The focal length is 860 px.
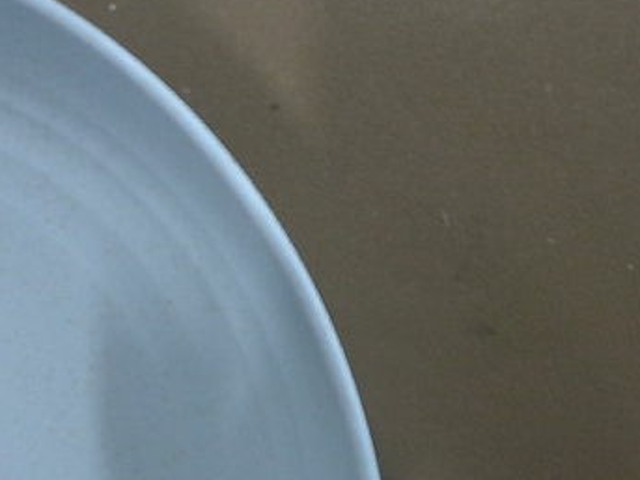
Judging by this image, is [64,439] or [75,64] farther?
[64,439]

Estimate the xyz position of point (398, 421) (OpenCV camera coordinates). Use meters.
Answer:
(0.015, 0.034, 0.166)

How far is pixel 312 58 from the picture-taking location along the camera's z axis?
165 mm

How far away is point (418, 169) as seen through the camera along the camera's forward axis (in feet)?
0.53

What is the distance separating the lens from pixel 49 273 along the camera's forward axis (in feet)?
0.56

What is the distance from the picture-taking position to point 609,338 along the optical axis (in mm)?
158

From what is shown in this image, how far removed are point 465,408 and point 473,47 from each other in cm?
6.8

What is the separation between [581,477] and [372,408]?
0.04m

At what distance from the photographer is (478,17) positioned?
0.16m

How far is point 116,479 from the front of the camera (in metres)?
0.17

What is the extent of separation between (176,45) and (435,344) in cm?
7.7

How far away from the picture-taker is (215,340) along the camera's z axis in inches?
6.33

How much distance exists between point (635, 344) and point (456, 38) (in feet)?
0.22

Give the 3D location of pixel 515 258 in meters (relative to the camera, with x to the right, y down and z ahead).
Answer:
(0.037, 0.004, 0.160)

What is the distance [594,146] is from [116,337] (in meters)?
0.10

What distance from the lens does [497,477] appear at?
16.3cm

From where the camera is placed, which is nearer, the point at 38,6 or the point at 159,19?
the point at 38,6

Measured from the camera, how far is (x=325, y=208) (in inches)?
6.53

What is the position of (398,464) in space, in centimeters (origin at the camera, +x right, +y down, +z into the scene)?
(1.5, 4.2, 16.6)

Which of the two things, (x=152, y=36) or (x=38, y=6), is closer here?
(x=38, y=6)

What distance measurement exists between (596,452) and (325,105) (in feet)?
0.27
